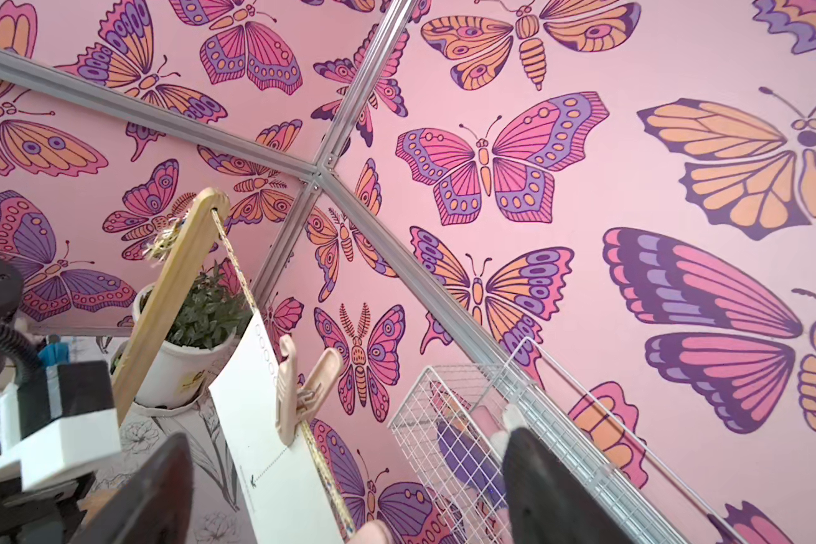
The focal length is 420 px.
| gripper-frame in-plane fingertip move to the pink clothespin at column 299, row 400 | left by 0.03 m, down by 0.09 m |
